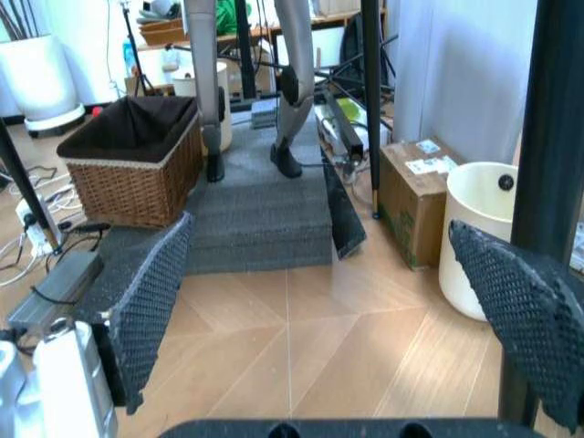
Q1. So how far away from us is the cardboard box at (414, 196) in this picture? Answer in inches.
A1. Its depth is about 33.5 in.

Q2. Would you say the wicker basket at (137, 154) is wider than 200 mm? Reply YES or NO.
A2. YES

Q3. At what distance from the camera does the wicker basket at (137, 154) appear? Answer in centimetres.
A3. It's about 91.3 cm away.

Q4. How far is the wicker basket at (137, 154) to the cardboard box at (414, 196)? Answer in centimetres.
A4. Just about 83.9 cm.

